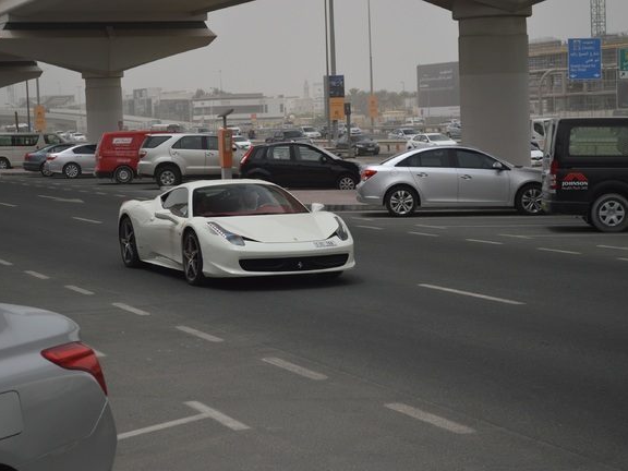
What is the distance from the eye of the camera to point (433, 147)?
24611mm

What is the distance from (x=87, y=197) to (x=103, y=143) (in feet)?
27.7

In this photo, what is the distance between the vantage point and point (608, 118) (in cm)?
2052

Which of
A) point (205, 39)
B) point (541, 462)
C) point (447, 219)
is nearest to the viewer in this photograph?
point (541, 462)

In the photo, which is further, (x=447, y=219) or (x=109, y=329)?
(x=447, y=219)

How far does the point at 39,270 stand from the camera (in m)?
16.2

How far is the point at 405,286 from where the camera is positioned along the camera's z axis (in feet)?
45.2

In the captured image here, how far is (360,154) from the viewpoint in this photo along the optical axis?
223 feet

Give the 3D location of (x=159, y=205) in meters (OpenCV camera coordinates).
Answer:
(-2.08, -0.40, 15.60)

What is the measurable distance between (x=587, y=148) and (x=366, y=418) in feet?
45.7

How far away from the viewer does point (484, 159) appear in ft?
81.4

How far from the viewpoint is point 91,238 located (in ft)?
69.0

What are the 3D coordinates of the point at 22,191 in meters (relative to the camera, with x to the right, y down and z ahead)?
(-9.58, -1.45, 38.00)

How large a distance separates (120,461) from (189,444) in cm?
49

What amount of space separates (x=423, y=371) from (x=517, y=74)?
75.6 feet

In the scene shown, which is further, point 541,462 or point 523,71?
point 523,71

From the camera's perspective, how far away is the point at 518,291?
13141 mm

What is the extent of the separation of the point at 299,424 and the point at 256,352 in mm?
2494

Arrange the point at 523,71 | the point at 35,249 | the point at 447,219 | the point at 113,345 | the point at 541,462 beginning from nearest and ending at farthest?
the point at 541,462 → the point at 113,345 → the point at 35,249 → the point at 447,219 → the point at 523,71

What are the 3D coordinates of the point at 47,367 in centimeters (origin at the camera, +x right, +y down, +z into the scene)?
(-108, 54, 469)

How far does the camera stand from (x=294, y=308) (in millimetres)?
12194

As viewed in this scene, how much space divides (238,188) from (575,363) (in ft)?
22.3

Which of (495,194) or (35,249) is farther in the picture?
(495,194)
